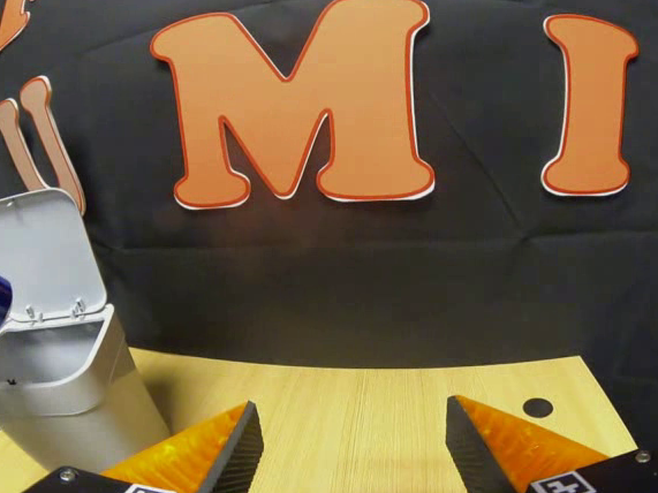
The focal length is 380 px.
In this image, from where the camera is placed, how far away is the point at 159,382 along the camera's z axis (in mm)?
644

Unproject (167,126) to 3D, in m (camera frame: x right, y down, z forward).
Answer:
(-0.226, -0.190, 0.464)

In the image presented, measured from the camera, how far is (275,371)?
67.7cm

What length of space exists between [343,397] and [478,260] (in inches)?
13.66

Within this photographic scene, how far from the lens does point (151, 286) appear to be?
24.16 inches

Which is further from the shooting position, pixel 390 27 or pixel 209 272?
pixel 209 272

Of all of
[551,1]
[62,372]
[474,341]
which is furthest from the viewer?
[474,341]

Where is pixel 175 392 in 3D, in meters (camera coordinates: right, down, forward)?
(-0.294, 0.314, 0.623)

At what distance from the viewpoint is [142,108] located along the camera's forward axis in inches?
17.98

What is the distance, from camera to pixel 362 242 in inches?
20.31

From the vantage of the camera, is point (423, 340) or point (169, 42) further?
point (423, 340)

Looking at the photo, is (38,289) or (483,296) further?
(483,296)

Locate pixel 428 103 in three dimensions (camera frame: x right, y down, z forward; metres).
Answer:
(0.121, -0.200, 0.418)

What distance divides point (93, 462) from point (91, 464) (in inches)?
0.43

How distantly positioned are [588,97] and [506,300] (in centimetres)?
37.5

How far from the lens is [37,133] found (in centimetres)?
48.0

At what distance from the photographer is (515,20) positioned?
34.8 cm

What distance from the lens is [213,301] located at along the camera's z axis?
1.998 feet

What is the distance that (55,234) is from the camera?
1.274ft

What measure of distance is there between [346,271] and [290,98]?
283 millimetres

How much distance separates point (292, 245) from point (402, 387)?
350mm

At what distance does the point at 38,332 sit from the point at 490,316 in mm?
708

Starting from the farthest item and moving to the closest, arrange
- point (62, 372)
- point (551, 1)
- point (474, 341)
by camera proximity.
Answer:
point (474, 341)
point (62, 372)
point (551, 1)
